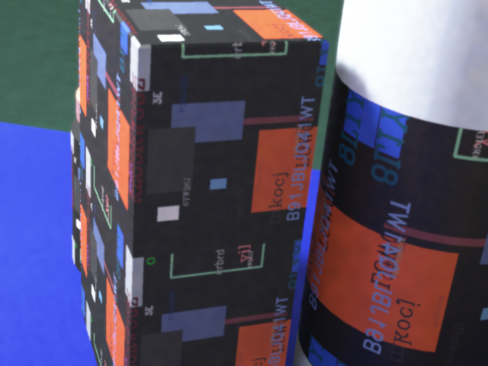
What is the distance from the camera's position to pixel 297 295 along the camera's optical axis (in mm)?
435

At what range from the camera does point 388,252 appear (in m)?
0.278

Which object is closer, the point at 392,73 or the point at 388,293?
the point at 392,73

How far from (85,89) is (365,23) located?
5.12 inches

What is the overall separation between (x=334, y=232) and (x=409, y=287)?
3.3 cm

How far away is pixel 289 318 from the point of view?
0.312 metres

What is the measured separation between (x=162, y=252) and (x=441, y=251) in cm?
9.3

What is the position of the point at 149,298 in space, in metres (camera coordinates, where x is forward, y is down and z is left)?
(0.286, 0.040, 0.033)

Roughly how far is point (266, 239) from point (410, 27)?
0.297ft

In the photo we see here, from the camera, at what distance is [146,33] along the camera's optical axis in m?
0.253

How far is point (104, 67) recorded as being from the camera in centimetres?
29.6

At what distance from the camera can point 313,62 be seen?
0.866 feet

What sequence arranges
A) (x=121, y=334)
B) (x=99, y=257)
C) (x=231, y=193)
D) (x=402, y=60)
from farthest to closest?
(x=99, y=257) > (x=121, y=334) > (x=231, y=193) > (x=402, y=60)

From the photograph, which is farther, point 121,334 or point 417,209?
point 121,334

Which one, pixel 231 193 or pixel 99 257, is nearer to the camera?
pixel 231 193

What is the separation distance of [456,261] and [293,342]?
0.145 m

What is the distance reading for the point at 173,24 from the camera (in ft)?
0.866

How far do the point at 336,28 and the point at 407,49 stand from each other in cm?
282.7

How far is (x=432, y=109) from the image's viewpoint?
25.1cm

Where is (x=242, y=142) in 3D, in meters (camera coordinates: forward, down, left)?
(0.269, -0.013, 0.001)

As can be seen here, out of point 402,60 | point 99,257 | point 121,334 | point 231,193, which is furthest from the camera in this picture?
point 99,257

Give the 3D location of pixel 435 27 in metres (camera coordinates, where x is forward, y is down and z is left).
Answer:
(0.241, -0.046, -0.056)

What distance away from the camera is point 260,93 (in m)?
0.263
